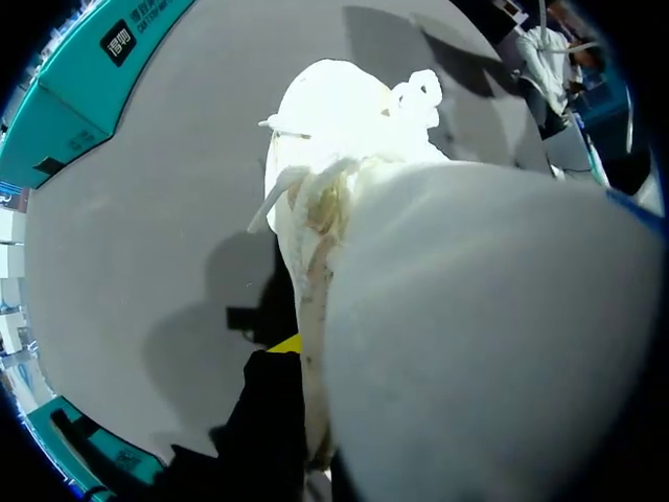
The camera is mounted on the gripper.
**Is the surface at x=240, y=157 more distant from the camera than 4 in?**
yep

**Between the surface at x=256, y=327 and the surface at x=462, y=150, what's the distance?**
~239 mm

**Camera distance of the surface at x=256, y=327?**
~145 mm

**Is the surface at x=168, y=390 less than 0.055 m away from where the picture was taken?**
nope

